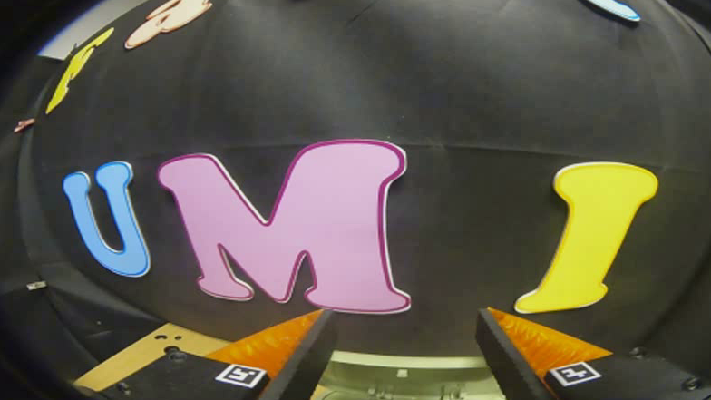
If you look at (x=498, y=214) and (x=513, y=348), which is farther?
(x=498, y=214)

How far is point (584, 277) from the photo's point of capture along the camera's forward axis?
307 mm

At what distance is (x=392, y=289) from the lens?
0.370m

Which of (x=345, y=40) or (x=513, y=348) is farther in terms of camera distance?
(x=345, y=40)

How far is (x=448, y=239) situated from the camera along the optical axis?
0.331 m

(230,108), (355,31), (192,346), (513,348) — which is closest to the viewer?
(513,348)

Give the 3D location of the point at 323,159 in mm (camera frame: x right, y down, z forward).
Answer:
(-38, -53, 328)

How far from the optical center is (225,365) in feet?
0.256

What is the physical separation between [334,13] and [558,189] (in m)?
0.368

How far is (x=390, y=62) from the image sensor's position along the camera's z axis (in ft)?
0.937

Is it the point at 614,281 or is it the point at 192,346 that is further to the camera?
the point at 192,346

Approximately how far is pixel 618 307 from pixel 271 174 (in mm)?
628

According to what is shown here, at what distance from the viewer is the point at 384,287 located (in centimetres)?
37.0

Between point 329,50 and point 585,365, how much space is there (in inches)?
14.66

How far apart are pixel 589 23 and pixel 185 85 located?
22.26 inches

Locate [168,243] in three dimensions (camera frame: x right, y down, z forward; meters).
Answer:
(-0.340, 0.081, 0.426)

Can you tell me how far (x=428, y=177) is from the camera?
12.29 inches

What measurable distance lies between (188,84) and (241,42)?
10.7cm

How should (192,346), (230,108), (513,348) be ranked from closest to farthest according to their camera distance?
(513,348)
(230,108)
(192,346)

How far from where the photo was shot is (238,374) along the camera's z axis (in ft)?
0.241

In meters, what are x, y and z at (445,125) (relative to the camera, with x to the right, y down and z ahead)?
(0.096, -0.094, 0.292)

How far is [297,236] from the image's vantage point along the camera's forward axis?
1.194ft

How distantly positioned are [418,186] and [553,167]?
0.547 feet
